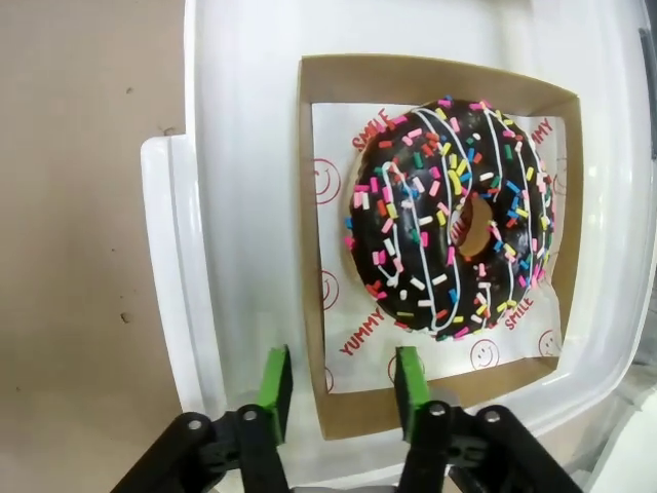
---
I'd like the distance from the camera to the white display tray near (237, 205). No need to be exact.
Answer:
Depth: 14 cm.
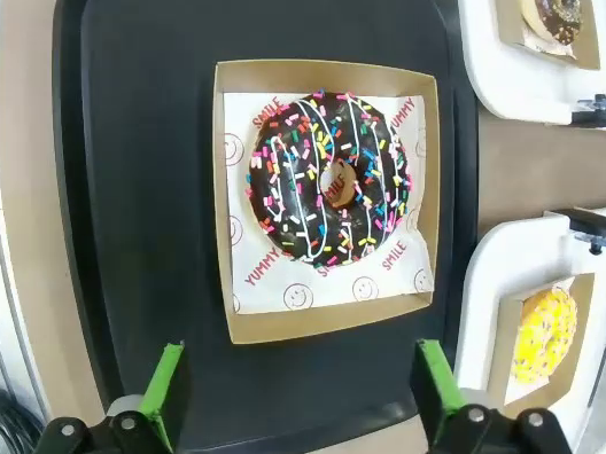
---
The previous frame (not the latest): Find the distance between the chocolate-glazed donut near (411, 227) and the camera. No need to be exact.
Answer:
12 cm, roughly.
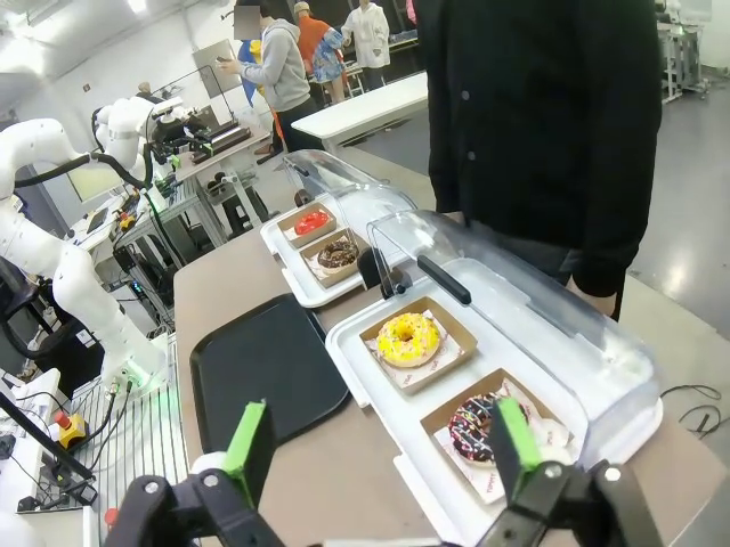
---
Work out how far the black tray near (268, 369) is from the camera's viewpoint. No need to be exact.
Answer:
Approximately 72 cm.
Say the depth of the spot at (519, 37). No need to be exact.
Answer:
Roughly 38 cm from the viewpoint.
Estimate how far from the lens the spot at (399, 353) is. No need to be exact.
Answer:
The spot at (399, 353) sits about 57 cm away.
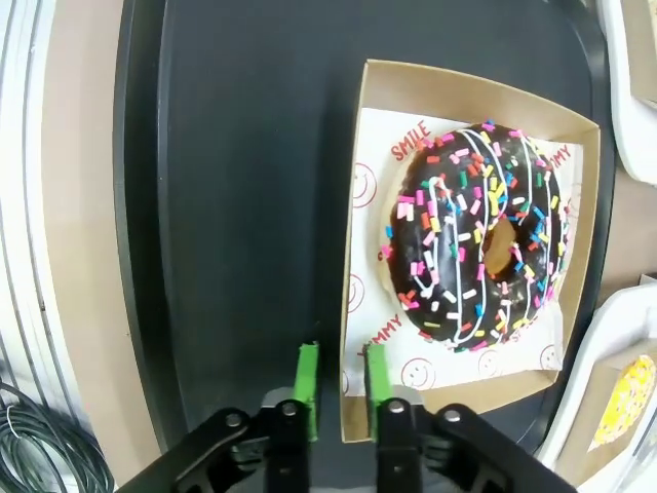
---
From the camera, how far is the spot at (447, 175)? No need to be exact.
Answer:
Roughly 11 cm from the viewpoint.
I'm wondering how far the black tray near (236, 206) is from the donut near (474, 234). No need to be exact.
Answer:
Close to 8 cm.
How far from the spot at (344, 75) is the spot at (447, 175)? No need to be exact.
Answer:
They're about 5 cm apart.
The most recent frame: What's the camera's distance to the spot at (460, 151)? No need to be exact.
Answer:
That's 11 cm.
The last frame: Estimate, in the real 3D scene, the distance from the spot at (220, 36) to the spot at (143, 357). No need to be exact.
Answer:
12 cm
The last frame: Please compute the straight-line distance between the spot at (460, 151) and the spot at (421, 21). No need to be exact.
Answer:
Somewhere around 6 cm.
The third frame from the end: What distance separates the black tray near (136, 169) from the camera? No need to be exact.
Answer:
The camera is 18 cm from the black tray near (136, 169).
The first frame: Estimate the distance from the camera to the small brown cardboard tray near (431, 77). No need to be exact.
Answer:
Somewhere near 12 cm.
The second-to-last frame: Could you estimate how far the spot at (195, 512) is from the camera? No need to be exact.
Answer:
It's 9 cm away.
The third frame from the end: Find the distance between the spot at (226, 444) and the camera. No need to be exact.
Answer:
22 cm or so.
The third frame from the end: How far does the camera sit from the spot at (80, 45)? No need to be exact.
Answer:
Estimated at 17 cm.
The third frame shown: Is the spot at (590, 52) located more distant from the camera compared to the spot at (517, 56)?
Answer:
no
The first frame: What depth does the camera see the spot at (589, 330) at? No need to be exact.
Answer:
20 cm, roughly.
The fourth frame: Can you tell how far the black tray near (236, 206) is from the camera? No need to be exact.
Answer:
13 cm, roughly.
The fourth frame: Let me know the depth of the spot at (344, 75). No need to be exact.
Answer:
Roughly 12 cm.
